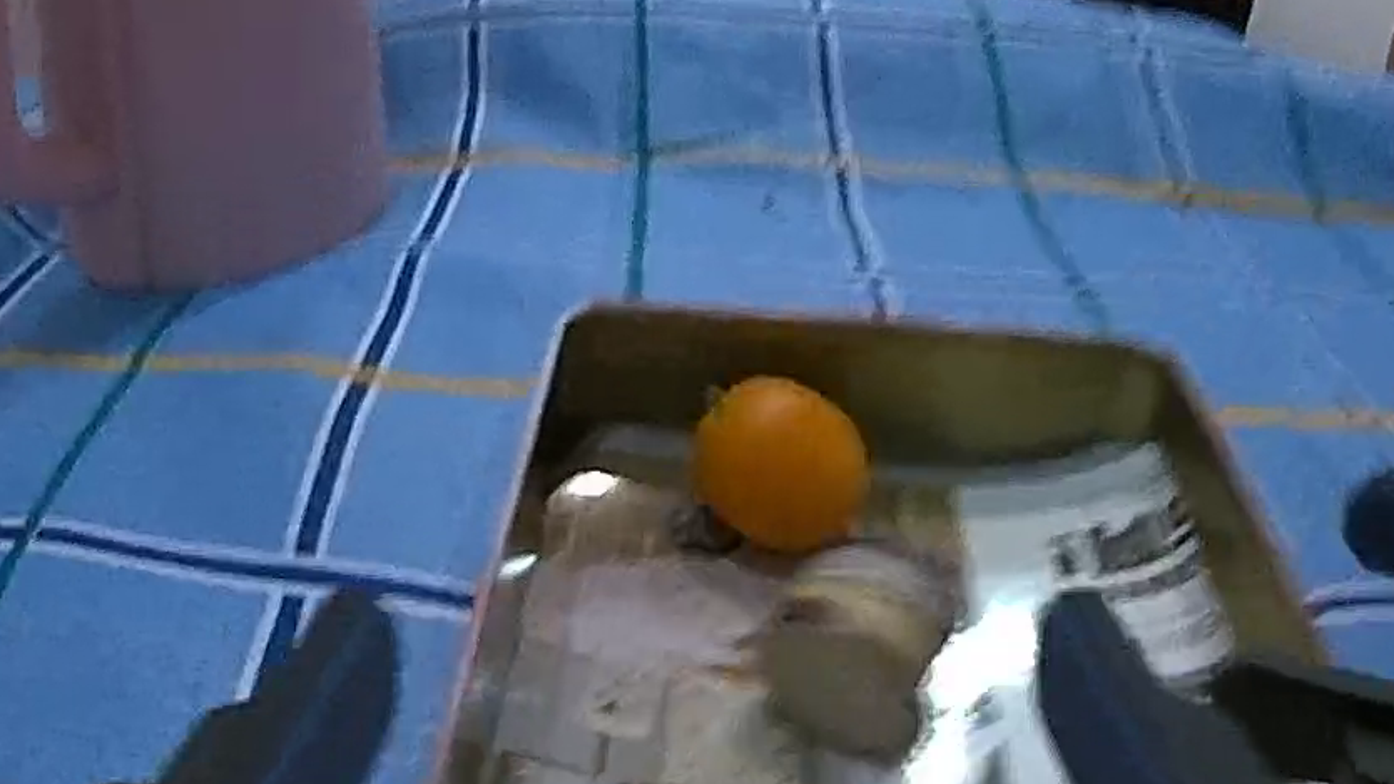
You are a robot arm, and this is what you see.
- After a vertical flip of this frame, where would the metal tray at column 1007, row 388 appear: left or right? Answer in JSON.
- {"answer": "right"}
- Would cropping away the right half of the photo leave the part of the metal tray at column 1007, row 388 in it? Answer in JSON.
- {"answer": "no"}
